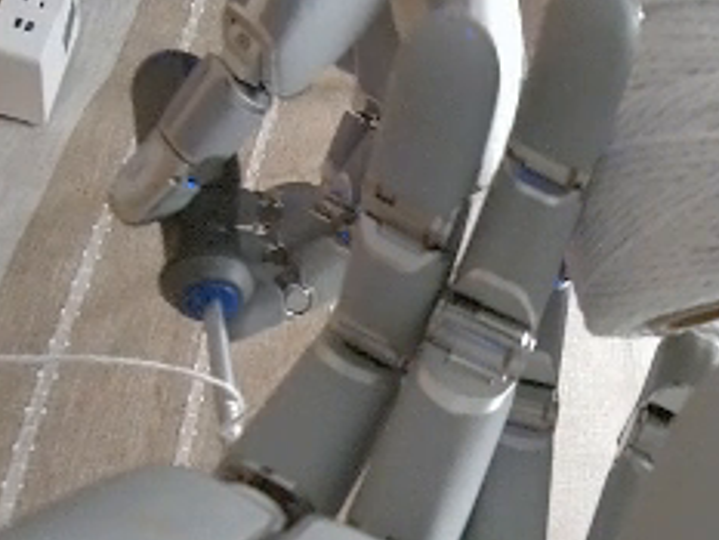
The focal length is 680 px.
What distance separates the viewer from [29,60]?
75.5 centimetres

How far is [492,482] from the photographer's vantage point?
114 millimetres

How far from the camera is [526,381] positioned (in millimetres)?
121

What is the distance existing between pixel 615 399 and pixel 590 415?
0.045 m

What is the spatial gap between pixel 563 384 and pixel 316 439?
70.7 cm

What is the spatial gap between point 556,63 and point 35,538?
8.4cm

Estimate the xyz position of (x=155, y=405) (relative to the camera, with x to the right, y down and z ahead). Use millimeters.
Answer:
(-164, 112, 638)

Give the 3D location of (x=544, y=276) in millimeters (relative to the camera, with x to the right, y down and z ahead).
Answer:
(29, 1, 104)

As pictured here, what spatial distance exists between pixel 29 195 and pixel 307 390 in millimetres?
703

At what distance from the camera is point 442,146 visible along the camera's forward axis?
0.340 ft

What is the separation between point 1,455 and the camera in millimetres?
592

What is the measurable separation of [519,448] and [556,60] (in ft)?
0.195

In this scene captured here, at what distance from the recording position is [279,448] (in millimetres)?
100

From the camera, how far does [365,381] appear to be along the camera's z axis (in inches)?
4.15

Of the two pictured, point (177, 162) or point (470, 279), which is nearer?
point (470, 279)

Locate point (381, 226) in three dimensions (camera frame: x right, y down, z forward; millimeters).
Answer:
(4, -6, 108)

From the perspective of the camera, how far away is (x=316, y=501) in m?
0.097

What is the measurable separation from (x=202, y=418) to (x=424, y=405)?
22.32 inches

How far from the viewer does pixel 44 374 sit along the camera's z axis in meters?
0.639
